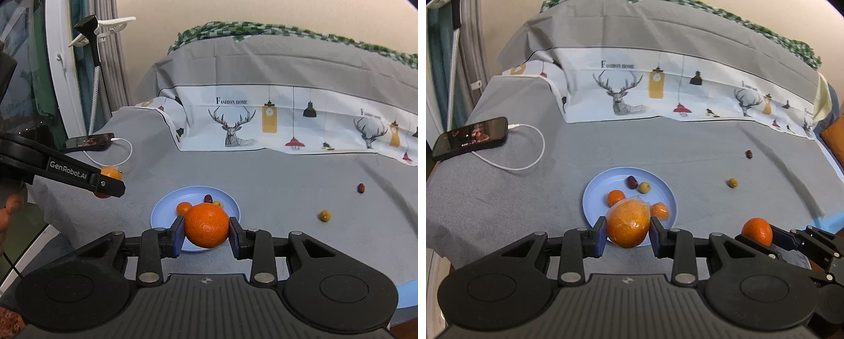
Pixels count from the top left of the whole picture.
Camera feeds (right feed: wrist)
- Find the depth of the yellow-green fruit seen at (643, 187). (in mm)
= 434
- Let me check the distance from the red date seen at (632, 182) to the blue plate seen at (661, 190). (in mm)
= 71
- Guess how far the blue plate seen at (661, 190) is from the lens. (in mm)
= 444
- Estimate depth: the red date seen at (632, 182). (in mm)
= 441
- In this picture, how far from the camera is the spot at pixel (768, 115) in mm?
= 799
